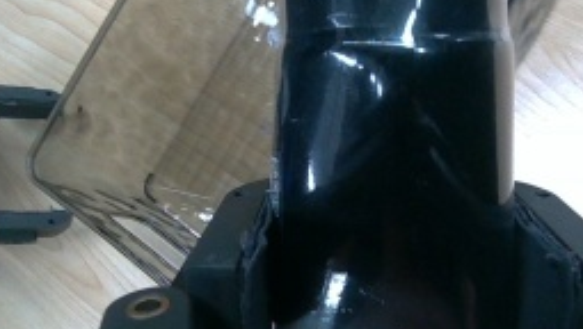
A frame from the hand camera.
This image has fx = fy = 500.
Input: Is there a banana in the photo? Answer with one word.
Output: No
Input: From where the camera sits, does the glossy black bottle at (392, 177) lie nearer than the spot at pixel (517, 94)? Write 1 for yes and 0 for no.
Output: 1
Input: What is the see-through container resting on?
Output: The see-through container is resting on a light wood-grain surface.
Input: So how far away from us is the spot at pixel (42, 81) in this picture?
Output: It's roughly 354mm from the lens.
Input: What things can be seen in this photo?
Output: A shiny black object between dark gripper fingers, a clear brownish bin, two dark prongs at the left edge and a pale wood-grain surface are in view.
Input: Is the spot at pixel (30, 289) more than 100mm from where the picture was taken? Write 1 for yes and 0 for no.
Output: 1
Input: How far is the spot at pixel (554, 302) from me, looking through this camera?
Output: Around 70mm.
